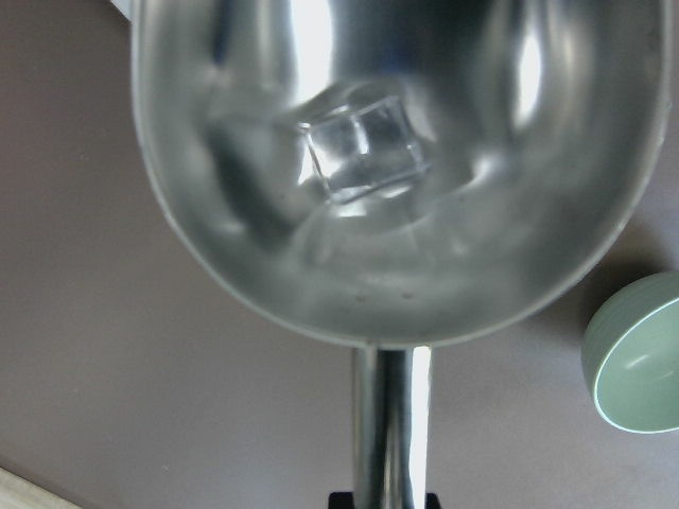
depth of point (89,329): 14 in
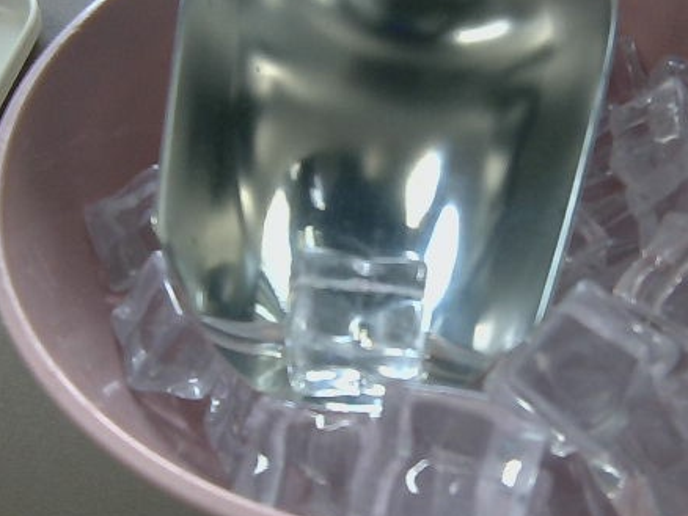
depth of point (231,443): 7 in
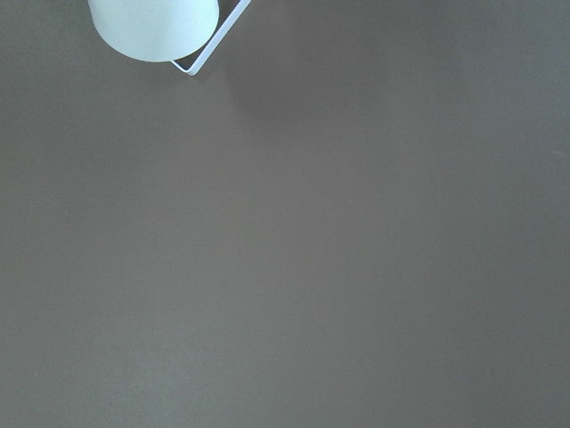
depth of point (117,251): 13 in
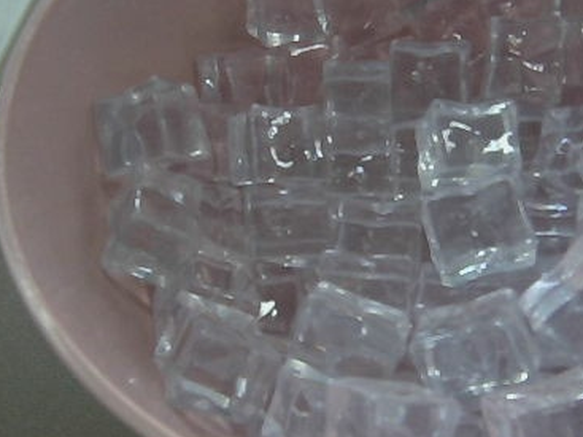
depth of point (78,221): 7 in
